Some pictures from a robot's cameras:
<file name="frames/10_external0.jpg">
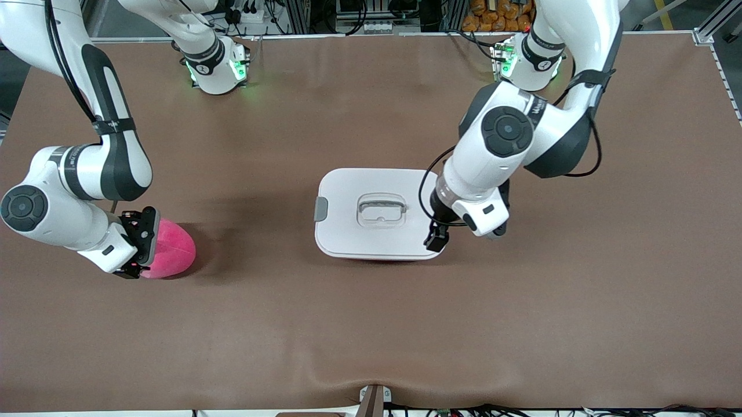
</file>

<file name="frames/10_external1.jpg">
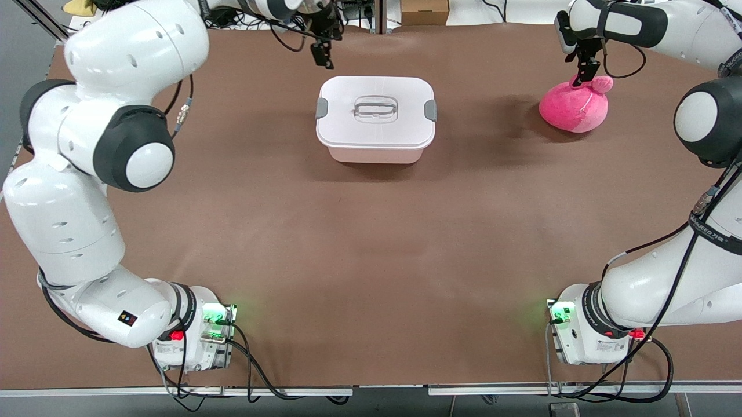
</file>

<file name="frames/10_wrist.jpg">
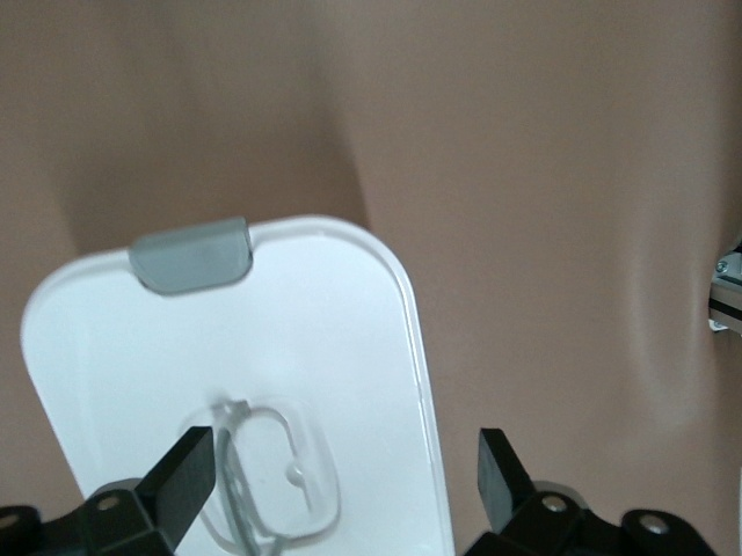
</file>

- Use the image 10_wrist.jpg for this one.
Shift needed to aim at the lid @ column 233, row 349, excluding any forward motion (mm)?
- left by 74mm, up by 14mm
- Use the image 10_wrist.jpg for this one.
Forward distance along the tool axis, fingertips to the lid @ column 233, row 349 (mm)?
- about 103mm
